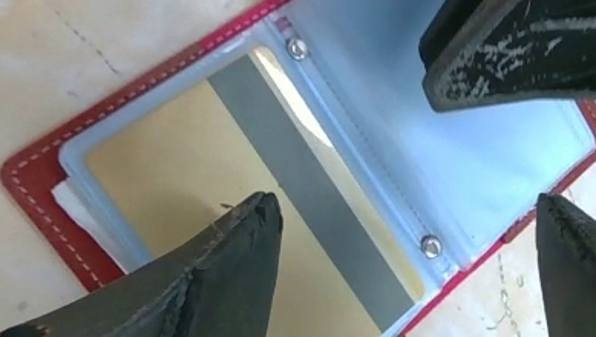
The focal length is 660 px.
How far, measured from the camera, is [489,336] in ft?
0.693

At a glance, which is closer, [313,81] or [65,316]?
[65,316]

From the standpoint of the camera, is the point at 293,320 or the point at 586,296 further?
the point at 293,320

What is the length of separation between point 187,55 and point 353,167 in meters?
0.054

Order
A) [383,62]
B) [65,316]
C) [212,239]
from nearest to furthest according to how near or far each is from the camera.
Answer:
[65,316] < [212,239] < [383,62]

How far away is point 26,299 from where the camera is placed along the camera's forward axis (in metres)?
0.174

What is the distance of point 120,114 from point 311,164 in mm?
50

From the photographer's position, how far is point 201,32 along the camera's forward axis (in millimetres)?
185

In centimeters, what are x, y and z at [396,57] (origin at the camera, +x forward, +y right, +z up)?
(19.4, 2.9, 3.3)

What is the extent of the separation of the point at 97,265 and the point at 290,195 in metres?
0.050

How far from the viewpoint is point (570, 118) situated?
215mm

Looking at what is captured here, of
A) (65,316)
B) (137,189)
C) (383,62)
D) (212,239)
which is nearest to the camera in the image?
(65,316)

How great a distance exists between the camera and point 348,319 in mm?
186

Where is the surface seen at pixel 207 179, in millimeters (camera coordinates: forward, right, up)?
(175, -22, -3)

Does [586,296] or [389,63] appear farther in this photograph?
[389,63]

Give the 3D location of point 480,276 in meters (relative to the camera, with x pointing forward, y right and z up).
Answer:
(0.210, 0.059, -0.035)

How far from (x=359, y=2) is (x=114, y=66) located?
6.9cm

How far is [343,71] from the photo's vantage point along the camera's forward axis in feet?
0.619

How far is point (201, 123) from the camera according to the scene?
0.175 m

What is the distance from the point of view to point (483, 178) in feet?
0.670

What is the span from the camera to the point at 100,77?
17.8cm

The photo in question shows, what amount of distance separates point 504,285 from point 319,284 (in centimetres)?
6.8

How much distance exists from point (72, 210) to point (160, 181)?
0.068ft
